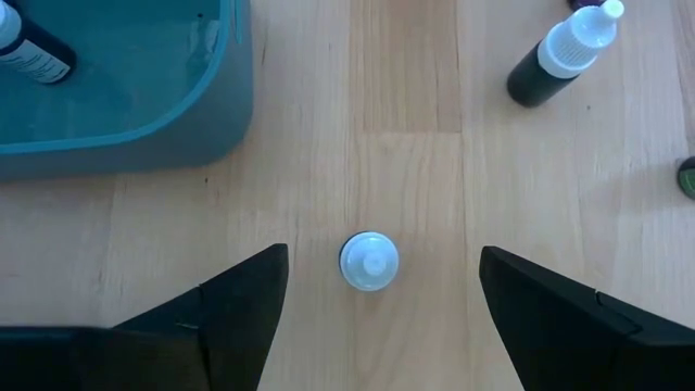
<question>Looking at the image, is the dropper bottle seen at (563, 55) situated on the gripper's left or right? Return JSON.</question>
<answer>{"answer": "right"}</answer>
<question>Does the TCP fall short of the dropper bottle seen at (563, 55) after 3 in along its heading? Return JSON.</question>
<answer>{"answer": false}</answer>
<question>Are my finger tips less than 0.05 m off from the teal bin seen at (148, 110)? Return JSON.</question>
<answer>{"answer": false}</answer>
